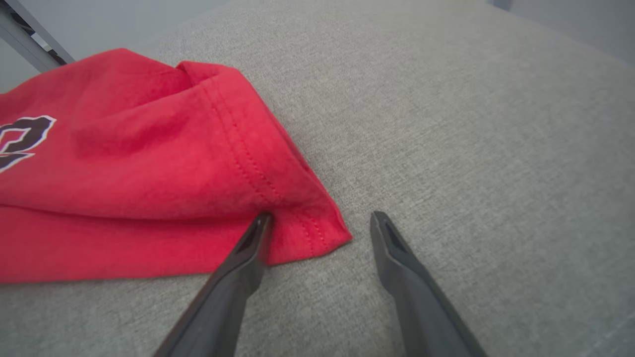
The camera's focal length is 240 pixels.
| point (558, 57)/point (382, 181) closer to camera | Point (382, 181) |
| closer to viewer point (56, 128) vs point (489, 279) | Point (489, 279) |
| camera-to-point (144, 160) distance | 10.3 cm |
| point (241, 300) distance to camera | 7.1 cm |
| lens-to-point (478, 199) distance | 9.5 cm |
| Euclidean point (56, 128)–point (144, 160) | 10.9 cm |
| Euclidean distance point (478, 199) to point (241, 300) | 9.3 cm |
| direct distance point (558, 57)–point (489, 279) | 13.8 cm |
